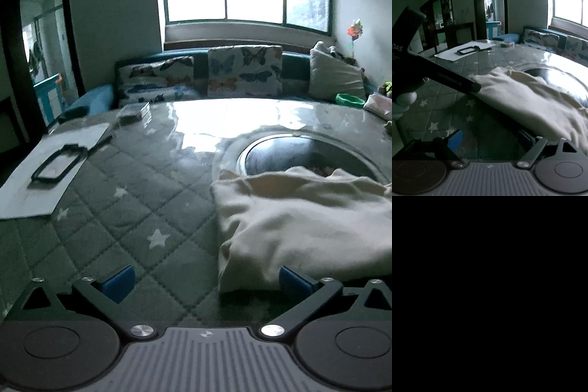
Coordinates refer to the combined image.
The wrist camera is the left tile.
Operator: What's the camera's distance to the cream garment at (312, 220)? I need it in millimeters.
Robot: About 190 millimeters
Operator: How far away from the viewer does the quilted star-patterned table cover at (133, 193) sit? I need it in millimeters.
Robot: About 278 millimeters
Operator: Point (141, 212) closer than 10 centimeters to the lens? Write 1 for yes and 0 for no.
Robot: 0
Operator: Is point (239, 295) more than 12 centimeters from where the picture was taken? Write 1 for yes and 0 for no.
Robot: 1
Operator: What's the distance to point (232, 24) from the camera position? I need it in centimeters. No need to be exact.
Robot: About 188 centimeters
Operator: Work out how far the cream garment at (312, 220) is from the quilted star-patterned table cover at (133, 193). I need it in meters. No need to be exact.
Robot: About 0.21 meters
